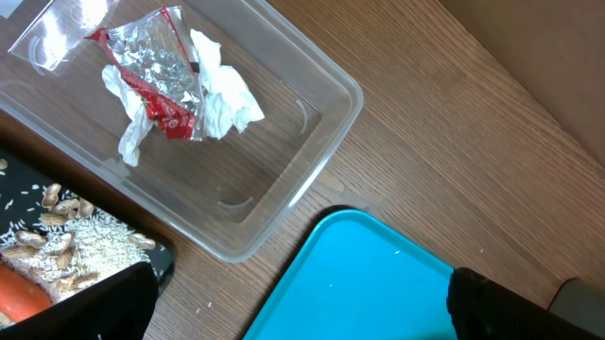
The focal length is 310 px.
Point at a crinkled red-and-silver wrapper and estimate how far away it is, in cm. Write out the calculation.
Position in the image: (147, 45)
Edges: (134, 21), (175, 138)
Apparent size = sqrt((175 - 134)**2 + (138 - 21)**2) = 124 px
Physical size ~ 10.7 cm
Depth = focal length * physical size / apparent size = 310 * 10.7 / 124 = 26.8 cm
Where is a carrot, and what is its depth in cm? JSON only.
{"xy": [24, 297], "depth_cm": 28.4}
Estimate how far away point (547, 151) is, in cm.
40.9
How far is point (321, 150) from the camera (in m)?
0.264
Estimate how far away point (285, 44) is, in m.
0.259
